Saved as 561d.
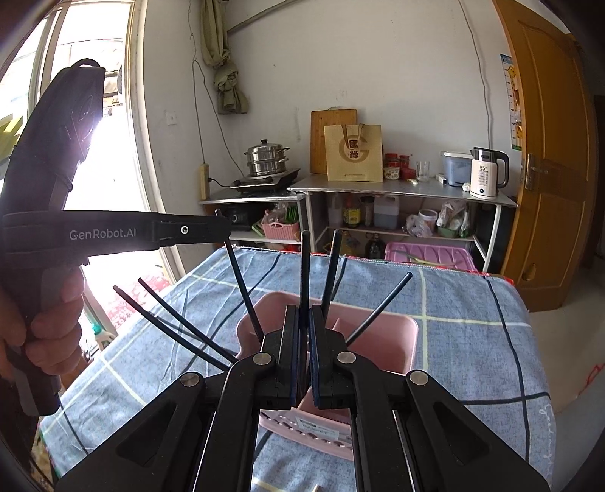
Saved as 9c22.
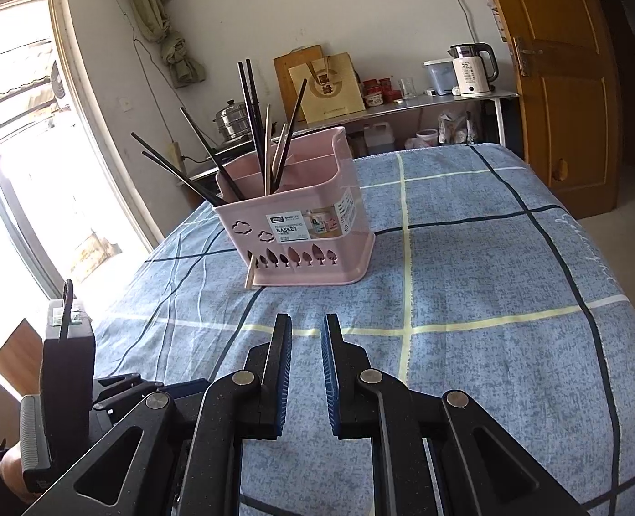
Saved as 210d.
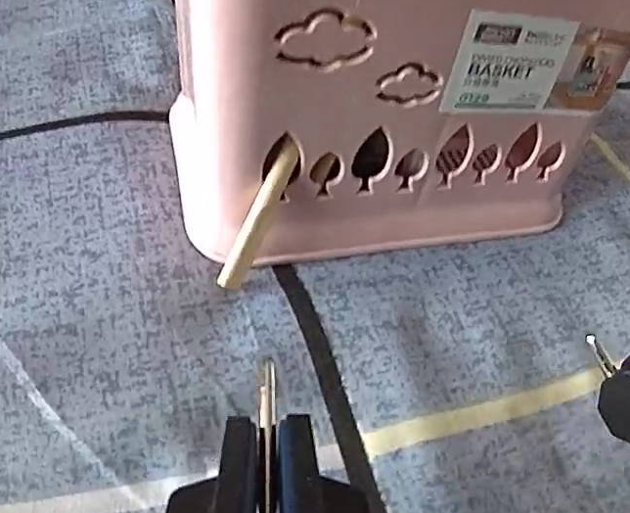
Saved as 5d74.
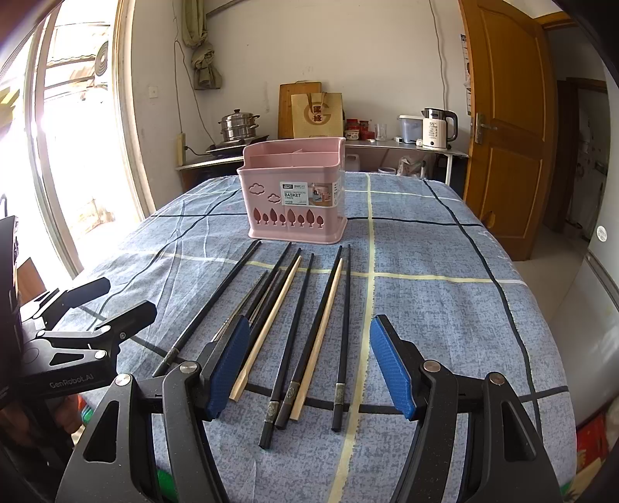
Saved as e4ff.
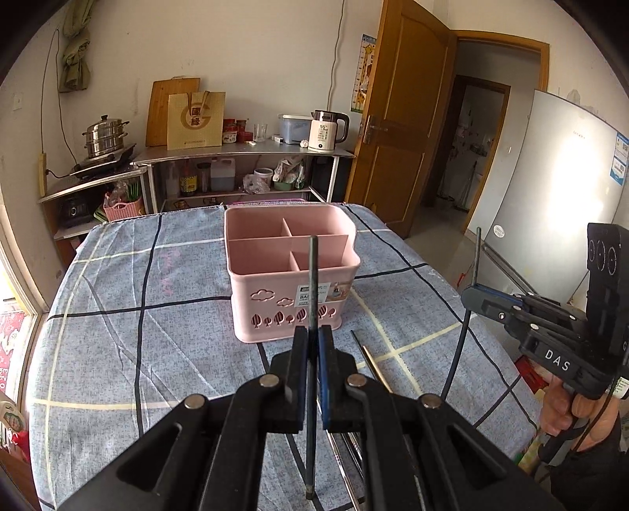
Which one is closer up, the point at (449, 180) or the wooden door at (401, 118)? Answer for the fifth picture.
wooden door at (401, 118)
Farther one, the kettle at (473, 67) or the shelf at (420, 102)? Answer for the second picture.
shelf
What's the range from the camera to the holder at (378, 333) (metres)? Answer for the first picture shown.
0.19
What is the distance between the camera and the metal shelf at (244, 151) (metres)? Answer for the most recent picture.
1.05
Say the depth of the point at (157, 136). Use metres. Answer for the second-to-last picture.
1.15
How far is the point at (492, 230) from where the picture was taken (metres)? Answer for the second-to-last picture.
1.22
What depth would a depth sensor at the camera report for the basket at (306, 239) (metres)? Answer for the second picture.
0.27
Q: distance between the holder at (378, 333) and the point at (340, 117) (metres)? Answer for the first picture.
1.43
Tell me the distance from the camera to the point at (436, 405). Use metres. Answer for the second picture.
0.07
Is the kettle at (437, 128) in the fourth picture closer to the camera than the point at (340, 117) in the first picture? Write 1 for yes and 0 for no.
1
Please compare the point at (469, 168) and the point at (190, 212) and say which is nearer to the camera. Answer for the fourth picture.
point at (190, 212)
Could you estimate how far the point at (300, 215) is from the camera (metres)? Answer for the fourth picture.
0.33
